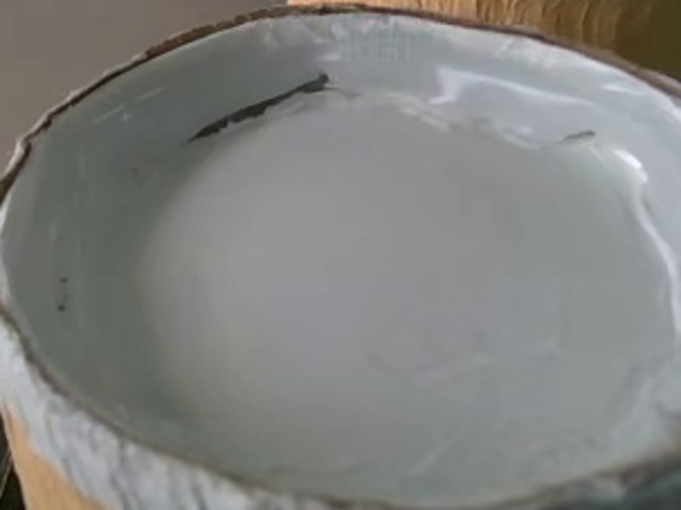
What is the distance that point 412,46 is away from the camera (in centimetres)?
7.1

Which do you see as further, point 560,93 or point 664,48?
point 664,48

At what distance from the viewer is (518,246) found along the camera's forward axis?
65mm

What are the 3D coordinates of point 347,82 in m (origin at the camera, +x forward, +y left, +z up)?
(0.073, 0.000, 0.014)

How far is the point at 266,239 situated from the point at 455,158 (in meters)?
0.02

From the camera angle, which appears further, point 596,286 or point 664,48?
point 664,48

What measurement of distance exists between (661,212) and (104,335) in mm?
41

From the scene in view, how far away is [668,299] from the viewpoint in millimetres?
62

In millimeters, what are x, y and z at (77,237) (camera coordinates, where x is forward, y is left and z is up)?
(63, 19, 1)

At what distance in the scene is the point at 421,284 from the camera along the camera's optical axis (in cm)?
6.3

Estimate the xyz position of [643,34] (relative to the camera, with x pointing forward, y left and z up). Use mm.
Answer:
(95, -32, 23)

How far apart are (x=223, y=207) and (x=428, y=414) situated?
2.2 cm

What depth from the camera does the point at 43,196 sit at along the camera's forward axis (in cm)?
6.3

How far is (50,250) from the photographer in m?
0.06

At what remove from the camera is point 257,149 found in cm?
7.1

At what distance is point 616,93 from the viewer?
69 mm

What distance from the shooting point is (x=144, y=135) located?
0.07m

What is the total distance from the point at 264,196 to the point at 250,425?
0.02m

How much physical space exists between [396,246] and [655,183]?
0.02m

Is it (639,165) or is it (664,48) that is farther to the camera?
(664,48)
